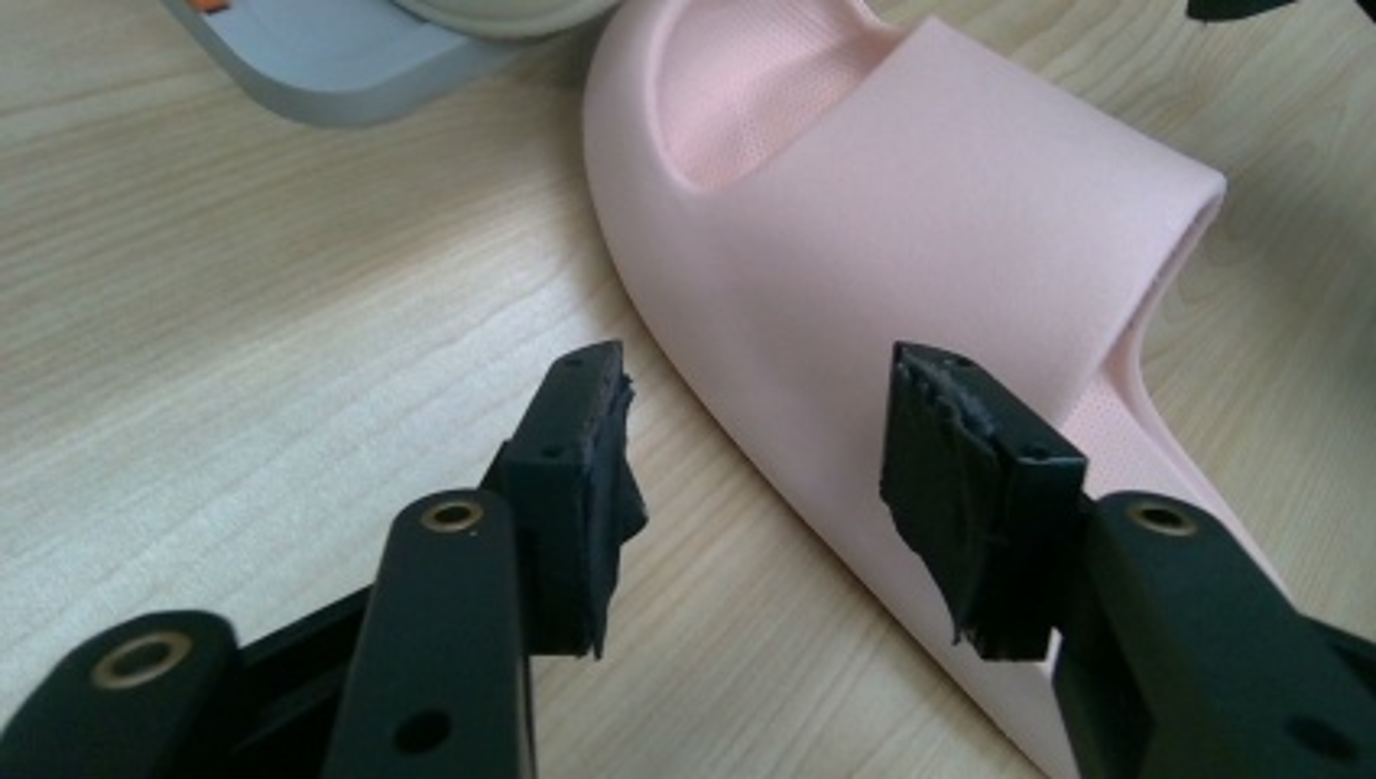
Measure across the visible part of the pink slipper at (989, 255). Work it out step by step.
True size ≈ 10.4 cm
Opposite edges: (763, 469), (1127, 126)
Size in pixels = √((1127 − 763)² + (469 − 126)²) = 500 px
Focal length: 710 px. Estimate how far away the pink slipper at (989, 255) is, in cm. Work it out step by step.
Distance = focal length × true size / size in pixels = 710 × 10.4 / 500 = 14.8 cm
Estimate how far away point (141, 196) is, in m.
0.14
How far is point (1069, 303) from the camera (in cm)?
12.2
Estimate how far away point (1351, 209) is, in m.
0.32
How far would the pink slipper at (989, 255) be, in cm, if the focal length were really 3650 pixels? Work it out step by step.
Distance = focal length × true size / size in pixels = 3650 × 10.4 / 500 = 75.9 cm
